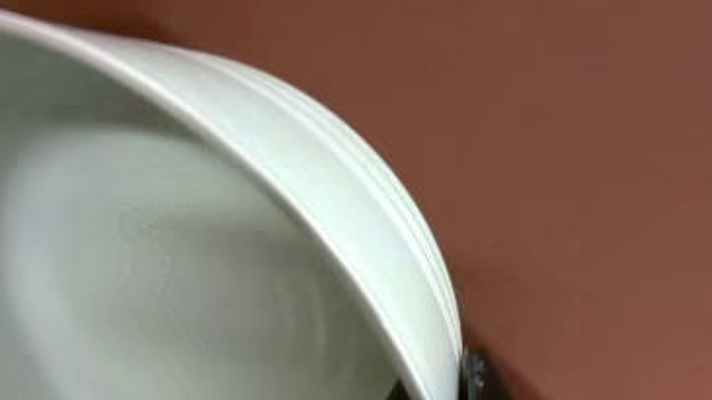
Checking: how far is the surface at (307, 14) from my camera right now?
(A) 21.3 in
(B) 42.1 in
(A) 21.3 in
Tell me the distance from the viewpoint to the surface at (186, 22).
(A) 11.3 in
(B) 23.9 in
(B) 23.9 in
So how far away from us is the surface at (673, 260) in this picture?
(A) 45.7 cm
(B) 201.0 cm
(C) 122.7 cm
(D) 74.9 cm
(A) 45.7 cm
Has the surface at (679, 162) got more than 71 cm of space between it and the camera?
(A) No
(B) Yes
(A) No
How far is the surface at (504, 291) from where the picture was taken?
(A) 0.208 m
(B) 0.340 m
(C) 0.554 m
(C) 0.554 m
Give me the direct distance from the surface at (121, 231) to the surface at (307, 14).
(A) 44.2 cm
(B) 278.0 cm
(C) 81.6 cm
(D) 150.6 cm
(A) 44.2 cm
